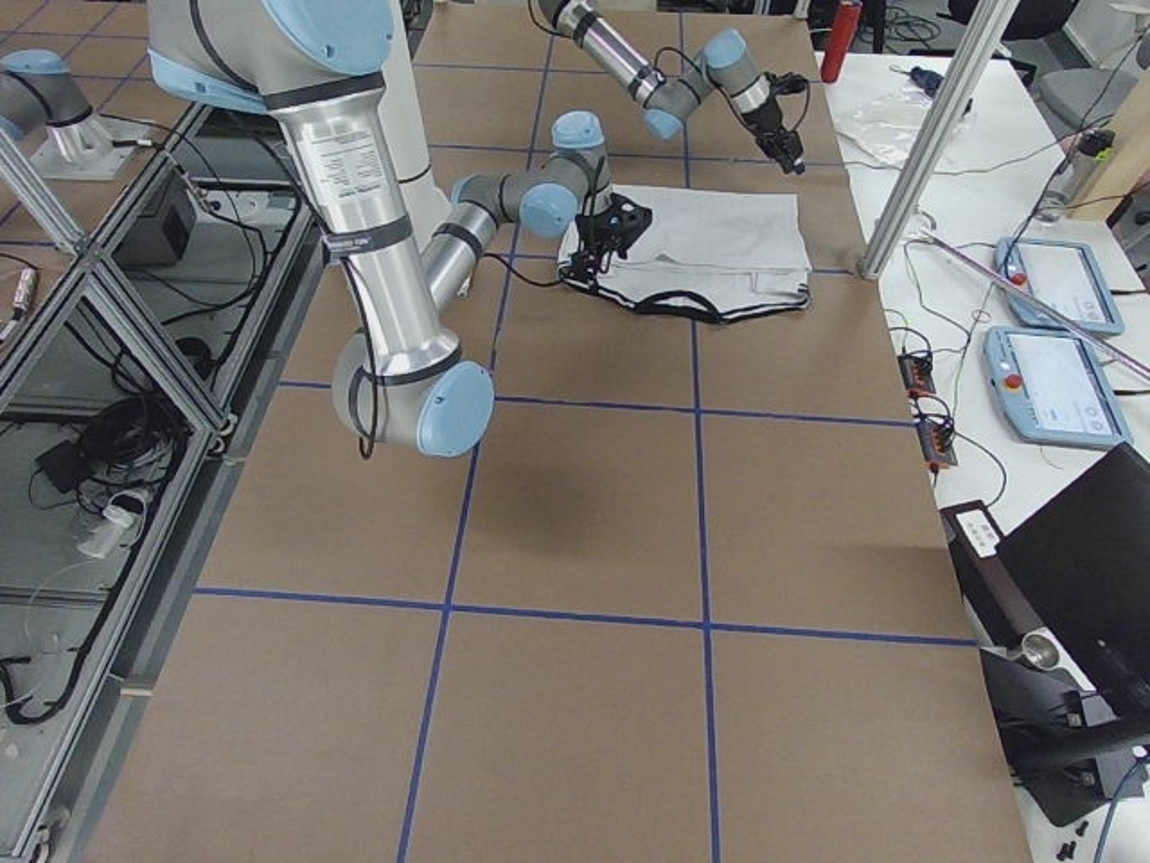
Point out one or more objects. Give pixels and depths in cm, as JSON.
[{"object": "red cylinder bottle", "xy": [845, 26], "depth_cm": 197.0}, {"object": "steel cup", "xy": [1041, 648], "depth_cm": 105.5}, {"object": "black laptop", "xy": [1082, 561], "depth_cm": 86.7}, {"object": "aluminium frame post", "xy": [987, 29], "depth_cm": 101.4}, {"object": "clear plastic sheet", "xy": [888, 121], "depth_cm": 197.0}]
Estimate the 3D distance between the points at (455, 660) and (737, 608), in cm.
43.4
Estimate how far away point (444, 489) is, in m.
1.14
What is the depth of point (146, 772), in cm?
89.3
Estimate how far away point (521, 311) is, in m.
1.38
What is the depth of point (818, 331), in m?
1.35
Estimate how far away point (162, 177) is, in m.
1.79
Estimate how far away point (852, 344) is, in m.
1.33
